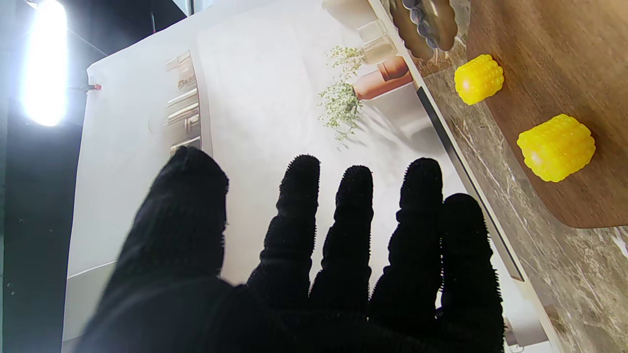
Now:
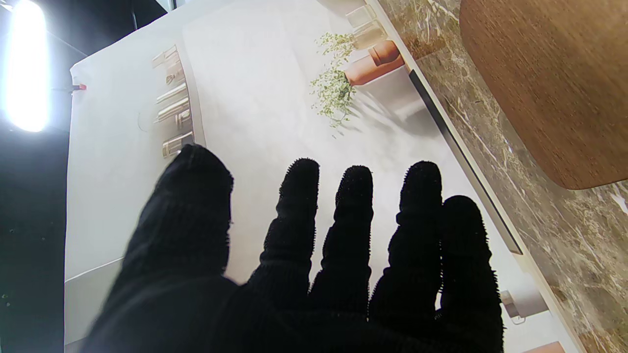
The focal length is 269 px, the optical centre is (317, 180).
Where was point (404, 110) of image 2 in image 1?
[410, 127]
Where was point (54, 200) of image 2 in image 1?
[64, 193]
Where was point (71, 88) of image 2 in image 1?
[87, 87]
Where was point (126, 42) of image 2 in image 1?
[143, 45]
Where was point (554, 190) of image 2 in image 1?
[556, 224]
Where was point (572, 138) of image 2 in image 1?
[574, 177]
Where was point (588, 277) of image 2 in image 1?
[587, 314]
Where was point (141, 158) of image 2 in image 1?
[149, 160]
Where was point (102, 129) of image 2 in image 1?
[113, 129]
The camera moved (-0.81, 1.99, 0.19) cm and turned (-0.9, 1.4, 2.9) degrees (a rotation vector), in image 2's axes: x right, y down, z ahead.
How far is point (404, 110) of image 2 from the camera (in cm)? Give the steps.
In image 1: (410, 127)
Lens distortion: small
Without the rotation = (410, 127) rotated by (0.9, -1.4, -2.9) degrees = (400, 119)
Shift in y = 119 - 110 = 9 px, too small to triangulate
Depth by eye ≈ 66.9 cm
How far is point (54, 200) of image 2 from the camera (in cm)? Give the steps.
In image 1: (64, 193)
Lens distortion: small
Without the rotation = (64, 193) rotated by (0.9, -1.4, -2.9) degrees = (52, 202)
Shift in x = 52 - 54 = -2 px, too small to triangulate
Depth by eye ≈ 208.0 cm
